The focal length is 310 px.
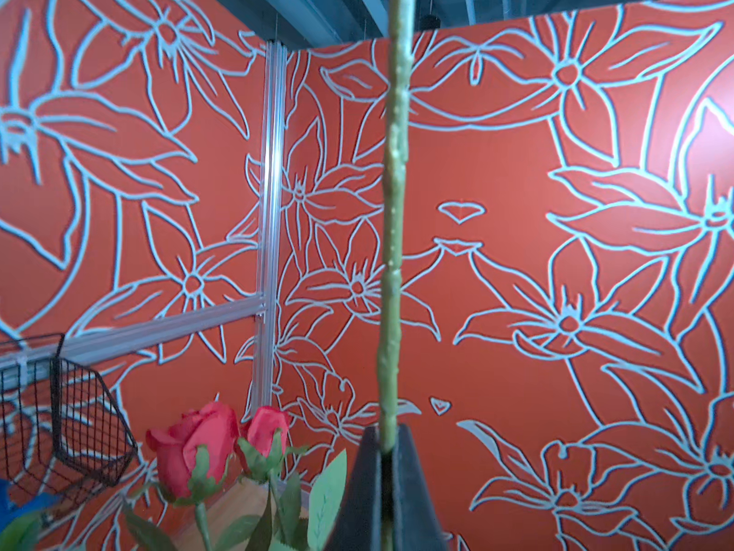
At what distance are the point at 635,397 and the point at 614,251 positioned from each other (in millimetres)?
227

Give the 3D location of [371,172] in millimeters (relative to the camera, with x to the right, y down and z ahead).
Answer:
(12, -201, 638)

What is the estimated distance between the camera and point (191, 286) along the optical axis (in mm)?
600

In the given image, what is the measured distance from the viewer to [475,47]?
52.9 cm

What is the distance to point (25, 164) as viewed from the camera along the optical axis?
1.252 ft

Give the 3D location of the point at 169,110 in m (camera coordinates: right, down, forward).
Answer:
(-0.322, -0.253, 0.515)

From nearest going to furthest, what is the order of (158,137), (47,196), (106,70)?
1. (47,196)
2. (106,70)
3. (158,137)

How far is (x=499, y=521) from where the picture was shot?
1.979 ft

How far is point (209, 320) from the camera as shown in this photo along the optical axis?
626 mm

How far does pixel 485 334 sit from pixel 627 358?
22.2 centimetres

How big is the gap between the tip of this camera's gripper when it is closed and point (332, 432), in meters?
0.72

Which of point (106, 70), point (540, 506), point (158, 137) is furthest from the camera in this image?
point (540, 506)

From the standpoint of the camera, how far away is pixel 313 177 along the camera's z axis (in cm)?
69.7

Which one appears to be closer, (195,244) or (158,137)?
(158,137)

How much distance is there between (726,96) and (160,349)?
0.96 meters

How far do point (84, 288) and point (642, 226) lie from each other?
0.83m

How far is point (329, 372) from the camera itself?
0.73 metres

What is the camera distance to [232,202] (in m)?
0.66

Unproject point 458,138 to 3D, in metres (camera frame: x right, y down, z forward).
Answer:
(0.171, -0.239, 0.557)

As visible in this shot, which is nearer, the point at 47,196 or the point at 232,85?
the point at 47,196

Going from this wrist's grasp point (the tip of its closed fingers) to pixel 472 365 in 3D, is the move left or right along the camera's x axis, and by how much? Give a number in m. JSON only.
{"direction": "right", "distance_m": 0.201}

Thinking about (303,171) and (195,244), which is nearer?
(195,244)

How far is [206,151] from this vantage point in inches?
23.13

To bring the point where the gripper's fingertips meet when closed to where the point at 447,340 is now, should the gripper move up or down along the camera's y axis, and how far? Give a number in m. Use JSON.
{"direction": "down", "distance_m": 0.071}

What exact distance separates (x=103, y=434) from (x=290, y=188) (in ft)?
1.72

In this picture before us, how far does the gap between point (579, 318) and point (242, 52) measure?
79.6 centimetres

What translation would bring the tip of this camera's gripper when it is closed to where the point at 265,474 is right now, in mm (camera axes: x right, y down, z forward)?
(-103, 133, 217)
